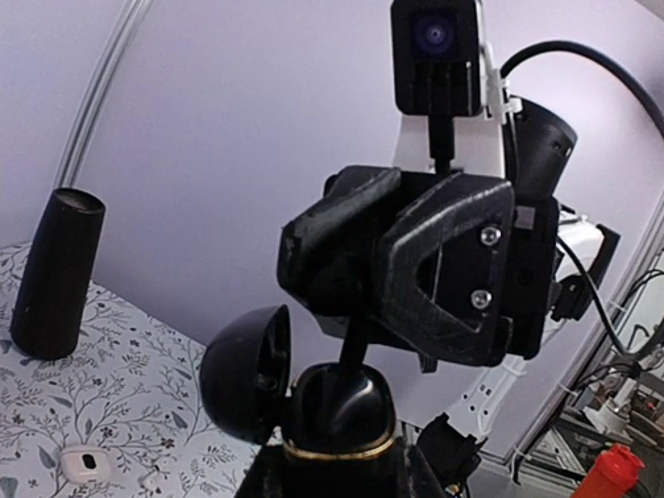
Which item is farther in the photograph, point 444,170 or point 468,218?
point 444,170

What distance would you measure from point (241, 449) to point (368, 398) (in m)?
0.53

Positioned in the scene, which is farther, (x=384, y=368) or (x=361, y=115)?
(x=384, y=368)

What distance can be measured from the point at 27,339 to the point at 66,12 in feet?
1.59

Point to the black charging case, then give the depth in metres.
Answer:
(339, 447), 0.074 metres

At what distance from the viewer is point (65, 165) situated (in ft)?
2.42

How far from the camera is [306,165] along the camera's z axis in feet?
2.39

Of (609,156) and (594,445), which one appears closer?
(609,156)

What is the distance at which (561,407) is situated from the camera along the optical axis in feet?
2.46

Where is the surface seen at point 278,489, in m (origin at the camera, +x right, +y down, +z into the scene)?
(-0.010, 0.043, 0.073)

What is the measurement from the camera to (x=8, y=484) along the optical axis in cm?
30.7

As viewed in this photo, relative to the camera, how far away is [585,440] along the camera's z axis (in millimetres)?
1084

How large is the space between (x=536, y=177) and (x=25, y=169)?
0.76 metres

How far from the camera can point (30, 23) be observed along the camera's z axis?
0.49 m

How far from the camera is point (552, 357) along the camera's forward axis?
29.43 inches

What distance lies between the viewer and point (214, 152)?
738 mm

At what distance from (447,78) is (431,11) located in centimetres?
2.7

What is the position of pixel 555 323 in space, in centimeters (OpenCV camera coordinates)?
(26.2, 8.9, 48.0)
